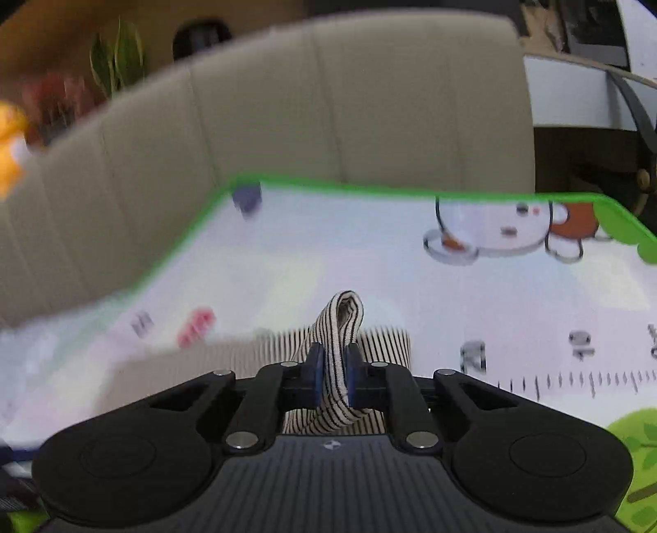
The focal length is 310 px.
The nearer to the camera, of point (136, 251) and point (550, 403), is point (550, 403).
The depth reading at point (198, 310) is 351 millimetres.
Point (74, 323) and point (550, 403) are 725 millimetres apart.
